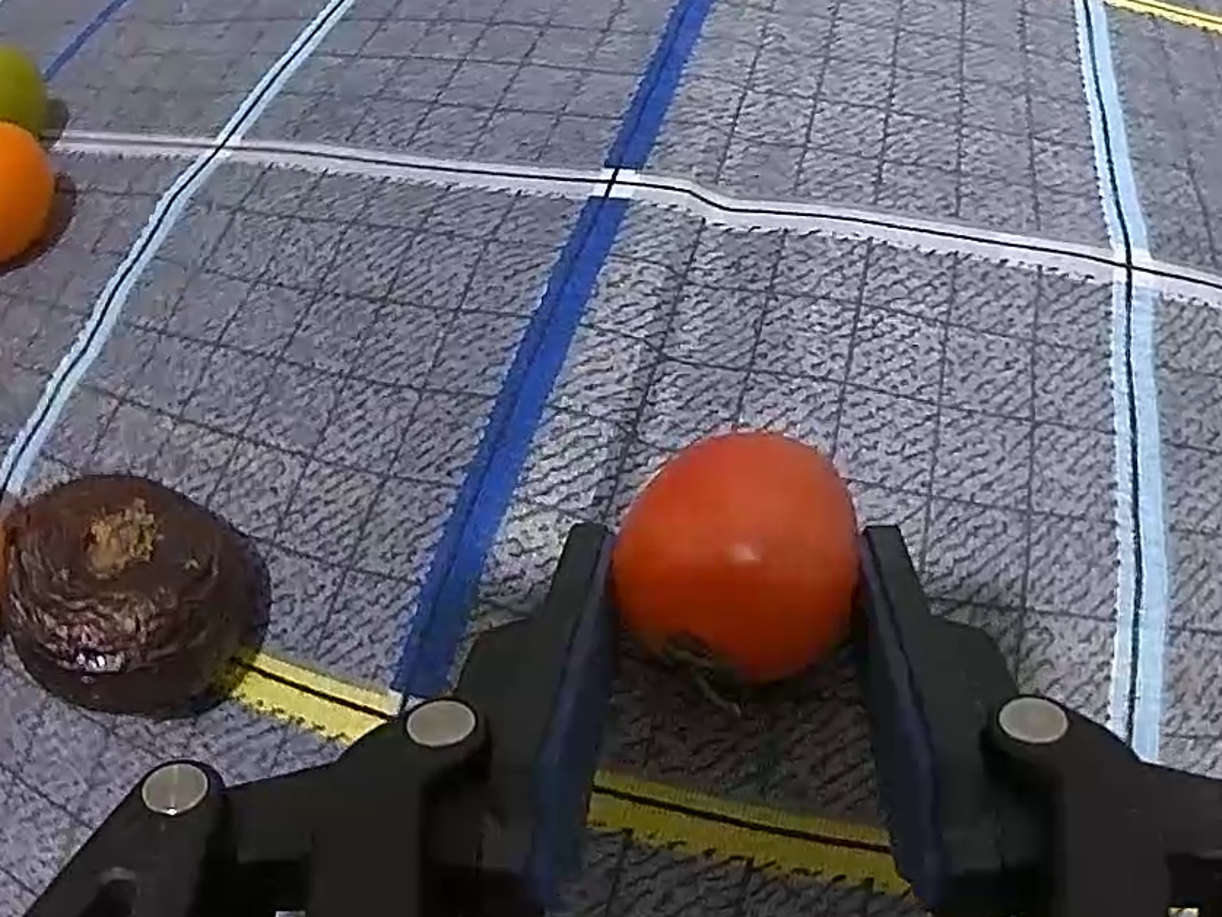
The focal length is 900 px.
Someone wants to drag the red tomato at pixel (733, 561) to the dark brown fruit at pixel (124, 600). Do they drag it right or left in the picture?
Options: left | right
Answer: left
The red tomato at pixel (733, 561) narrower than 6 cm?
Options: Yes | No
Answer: Yes
